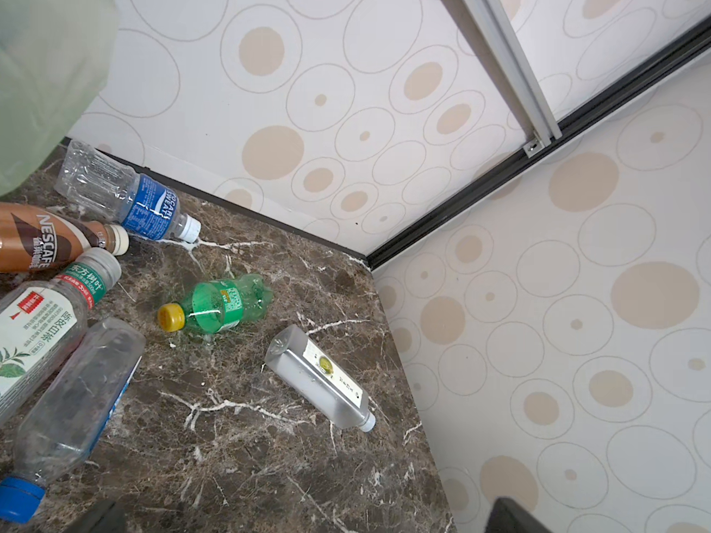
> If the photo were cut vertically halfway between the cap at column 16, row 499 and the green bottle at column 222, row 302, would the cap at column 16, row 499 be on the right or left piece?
Left
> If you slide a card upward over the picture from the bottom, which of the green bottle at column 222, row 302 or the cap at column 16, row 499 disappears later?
The green bottle
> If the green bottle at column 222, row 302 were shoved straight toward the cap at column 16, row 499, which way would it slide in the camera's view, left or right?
Left
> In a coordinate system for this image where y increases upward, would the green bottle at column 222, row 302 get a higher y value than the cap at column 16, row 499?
Yes
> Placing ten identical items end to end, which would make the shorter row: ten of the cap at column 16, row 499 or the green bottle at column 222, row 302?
The cap
